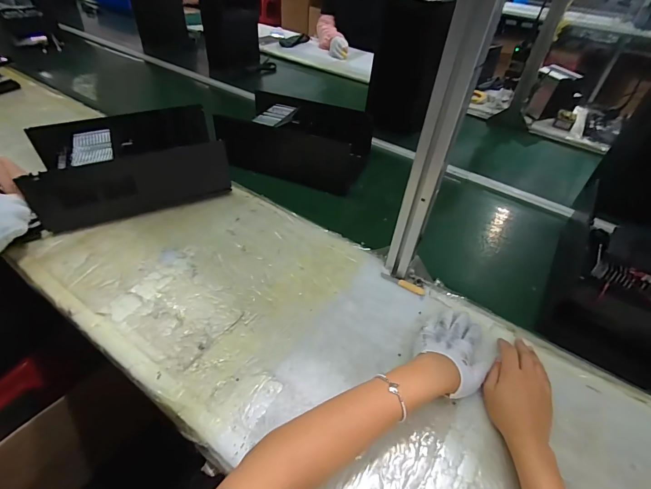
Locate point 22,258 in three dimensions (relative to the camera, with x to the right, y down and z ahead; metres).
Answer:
(-0.551, 0.025, 0.629)

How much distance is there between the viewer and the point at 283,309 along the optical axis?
22.52 inches

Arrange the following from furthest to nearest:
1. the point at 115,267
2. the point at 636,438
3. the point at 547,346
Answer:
the point at 115,267 > the point at 547,346 > the point at 636,438

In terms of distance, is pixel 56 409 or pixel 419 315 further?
pixel 56 409

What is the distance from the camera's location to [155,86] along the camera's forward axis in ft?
5.801

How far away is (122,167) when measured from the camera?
25.36 inches

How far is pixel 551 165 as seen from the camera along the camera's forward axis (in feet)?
3.743

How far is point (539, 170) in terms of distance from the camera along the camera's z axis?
1170 mm

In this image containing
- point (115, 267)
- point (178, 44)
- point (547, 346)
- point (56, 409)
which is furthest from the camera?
point (178, 44)

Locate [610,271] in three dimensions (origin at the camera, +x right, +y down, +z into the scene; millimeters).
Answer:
(439, 41, 533)

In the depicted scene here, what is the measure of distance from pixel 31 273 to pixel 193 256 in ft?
0.878

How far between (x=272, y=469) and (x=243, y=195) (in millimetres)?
590

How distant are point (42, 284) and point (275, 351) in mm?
418

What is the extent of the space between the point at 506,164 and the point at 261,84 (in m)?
1.030

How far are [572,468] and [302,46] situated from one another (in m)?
1.856

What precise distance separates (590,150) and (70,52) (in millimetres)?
2174

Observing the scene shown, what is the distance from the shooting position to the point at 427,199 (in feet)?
1.664

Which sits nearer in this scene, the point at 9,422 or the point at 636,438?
the point at 636,438

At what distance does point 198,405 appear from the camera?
0.455m

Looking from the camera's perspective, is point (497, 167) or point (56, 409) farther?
point (497, 167)

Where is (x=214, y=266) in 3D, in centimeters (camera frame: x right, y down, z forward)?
(-20.1, 4.0, 62.9)

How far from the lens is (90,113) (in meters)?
1.054

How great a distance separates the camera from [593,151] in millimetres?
1076
